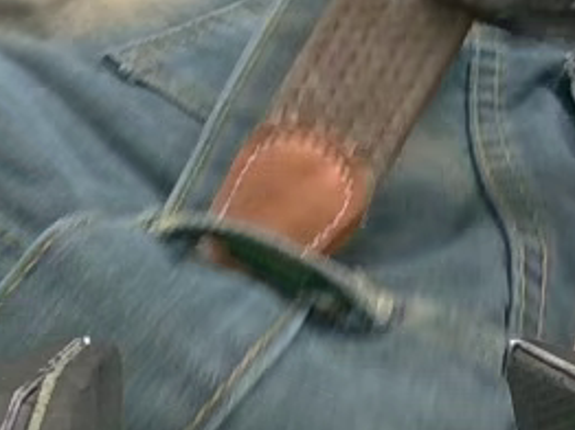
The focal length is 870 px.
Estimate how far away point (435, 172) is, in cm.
24.6
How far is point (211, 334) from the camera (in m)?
0.185
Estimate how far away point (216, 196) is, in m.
0.221
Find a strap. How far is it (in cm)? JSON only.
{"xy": [380, 49], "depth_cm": 21.7}
